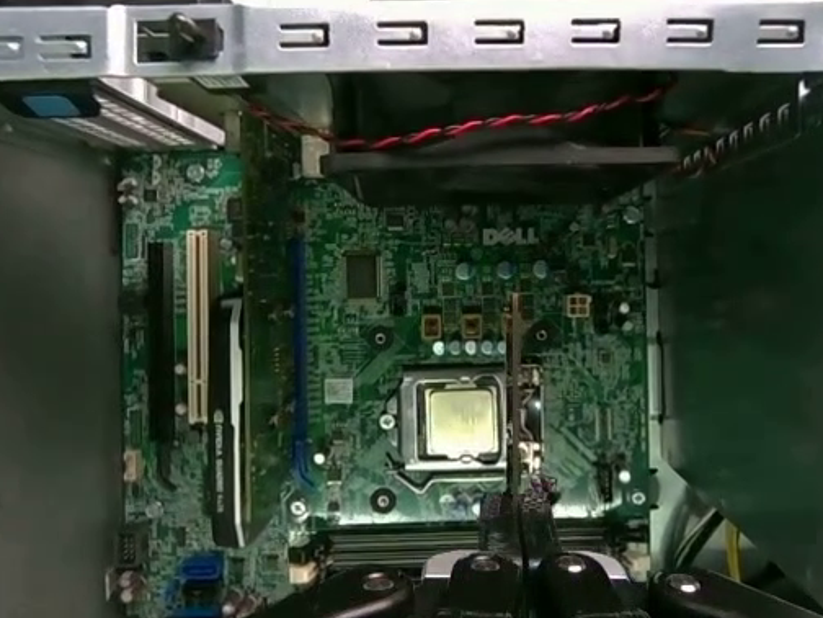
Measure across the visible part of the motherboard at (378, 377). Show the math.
Actual size ≈ 24.3 cm
Edges: (125, 385), (648, 370)
Size in the image = √((648 − 125)² + (385 − 370)²) = 523 px
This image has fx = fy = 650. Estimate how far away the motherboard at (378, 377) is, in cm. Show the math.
Distance = focal length × actual size / size in the image = 650 × 24.3 / 523 = 30.2 cm
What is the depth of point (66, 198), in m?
0.266
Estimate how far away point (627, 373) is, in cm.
30.4
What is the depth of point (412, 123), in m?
0.162
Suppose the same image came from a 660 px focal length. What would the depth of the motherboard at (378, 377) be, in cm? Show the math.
Distance = focal length × actual size / size in the image = 660 × 24.3 / 523 = 30.7 cm
